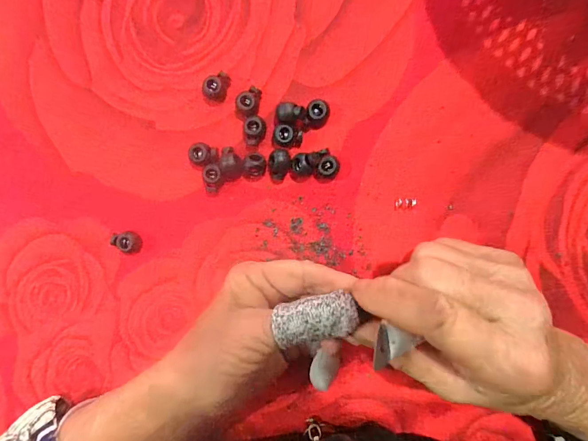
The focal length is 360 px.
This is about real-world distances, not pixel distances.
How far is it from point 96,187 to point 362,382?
0.227m

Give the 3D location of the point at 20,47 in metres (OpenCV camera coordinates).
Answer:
(-0.187, -0.118, 0.242)

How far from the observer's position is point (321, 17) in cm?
23.2

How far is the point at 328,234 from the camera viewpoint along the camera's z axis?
0.241 meters

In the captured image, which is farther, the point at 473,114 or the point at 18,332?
the point at 18,332

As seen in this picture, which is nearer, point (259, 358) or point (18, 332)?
point (259, 358)

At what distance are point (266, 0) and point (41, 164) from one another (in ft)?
0.629

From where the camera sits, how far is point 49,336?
0.853 feet

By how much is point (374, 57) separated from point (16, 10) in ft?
0.794

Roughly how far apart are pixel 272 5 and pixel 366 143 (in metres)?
0.109

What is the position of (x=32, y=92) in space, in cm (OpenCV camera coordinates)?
(-18.0, -8.8, 24.5)

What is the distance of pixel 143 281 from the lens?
9.98 inches

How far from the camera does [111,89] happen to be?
243mm

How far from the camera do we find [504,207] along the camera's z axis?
0.229m

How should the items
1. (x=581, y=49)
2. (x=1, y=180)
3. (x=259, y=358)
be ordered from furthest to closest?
(x=1, y=180) > (x=581, y=49) > (x=259, y=358)

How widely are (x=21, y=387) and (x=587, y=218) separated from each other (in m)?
0.408

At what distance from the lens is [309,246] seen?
0.245 metres

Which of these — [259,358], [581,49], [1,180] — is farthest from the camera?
[1,180]

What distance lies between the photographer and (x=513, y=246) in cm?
23.0

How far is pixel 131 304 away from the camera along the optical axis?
25.5 centimetres

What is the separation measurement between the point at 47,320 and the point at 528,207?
34.0 centimetres

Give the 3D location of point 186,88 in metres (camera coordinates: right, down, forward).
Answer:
(-0.073, -0.090, 0.242)
